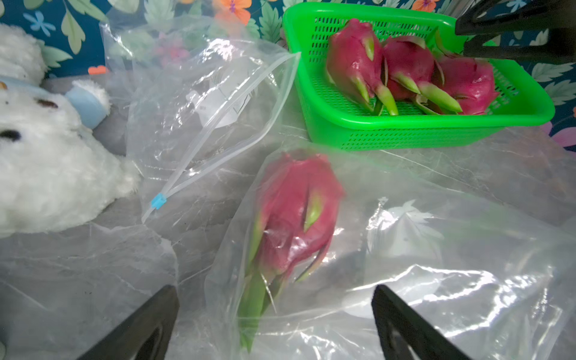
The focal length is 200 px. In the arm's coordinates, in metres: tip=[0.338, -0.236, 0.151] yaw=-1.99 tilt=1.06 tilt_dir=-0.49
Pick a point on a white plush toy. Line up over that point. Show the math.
White plush toy: at (63, 176)
Going straight down, the gripper lands at: (265, 307)
Gap right in the picture ~ -0.180 m
Gap up in the picture ~ 0.089 m
Picture right, in the arm's axes = (cos(yaw), sin(yaw)) = (cos(-1.99), sin(-1.99)) = (-0.407, -0.913)
Picture up, in the arm's axes = (-sin(yaw), cos(yaw)) = (0.913, -0.407)
Move = gap right * picture right + gap up * picture up = -0.180 * (-0.407, -0.913) + 0.089 * (0.913, -0.407) = (0.155, 0.128) m
Target = tip + move = (0.338, -0.236) + (0.155, 0.128) = (0.493, -0.108) m
Distance to move = sqrt(0.155**2 + 0.128**2) = 0.201 m
Lined up before moving (within 0.02 m)? 0.201 >= 0.02, so no
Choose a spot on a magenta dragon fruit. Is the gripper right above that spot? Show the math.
Magenta dragon fruit: at (355, 48)
Going straight down, the gripper lands at: (265, 307)
Gap right in the picture ~ 0.129 m
Gap up in the picture ~ 0.328 m
Picture right, in the arm's axes = (cos(yaw), sin(yaw)) = (cos(-1.99), sin(-1.99)) = (-0.407, -0.913)
Picture up, in the arm's axes = (-sin(yaw), cos(yaw)) = (0.913, -0.407)
Move = gap right * picture right + gap up * picture up = 0.129 * (-0.407, -0.913) + 0.328 * (0.913, -0.407) = (0.247, -0.251) m
Target = tip + move = (0.338, -0.236) + (0.247, -0.251) = (0.585, -0.487) m
Distance to move = sqrt(0.247**2 + (-0.251)**2) = 0.352 m
Lined up (within 0.02 m)? 0.352 >= 0.02, so no
